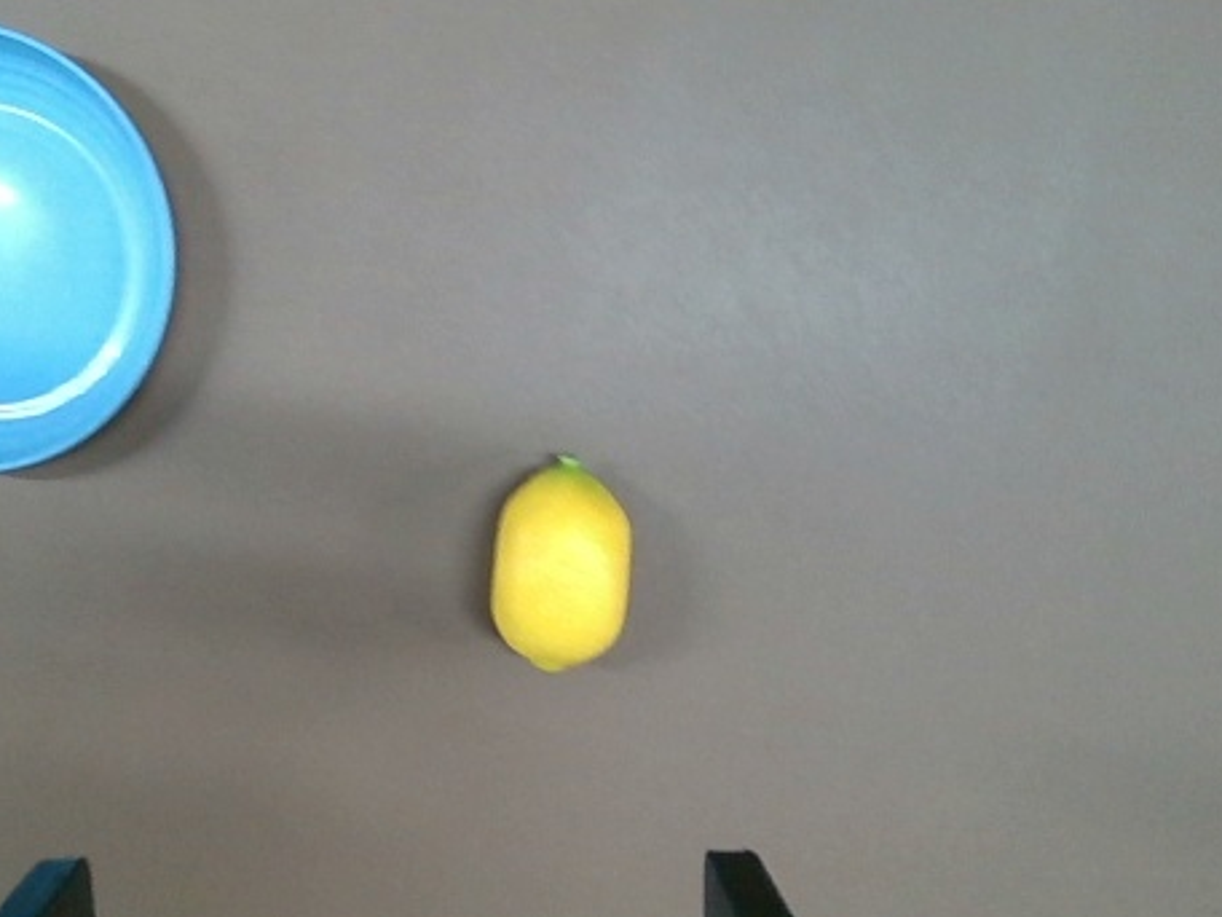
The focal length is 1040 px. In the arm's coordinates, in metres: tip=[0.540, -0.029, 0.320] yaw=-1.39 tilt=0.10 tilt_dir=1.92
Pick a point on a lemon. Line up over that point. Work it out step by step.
Lemon: pixel (561, 545)
Where the gripper would land: (502, 544)
Gap right in the picture ≈ 0.025 m
Gap up in the picture ≈ 0.002 m
Picture right, in the arm's axes = (cos(yaw), sin(yaw)) = (cos(-1.39), sin(-1.39)) = (0.180, -0.984)
Picture up, in the arm's axes = (-sin(yaw), cos(yaw)) = (0.984, 0.180)
Move = gap right * picture right + gap up * picture up = 0.025 * (0.180, -0.984) + 0.002 * (0.984, 0.180) = (0.006, -0.024) m
Target = tip + move = (0.540, -0.029) + (0.006, -0.024) = (0.546, -0.053) m
Length of the move = sqrt(0.006^2 + (-0.024)^2) = 0.025 m
Lined up before the move (within 0.02 m)? 0.025 >= 0.02, so no
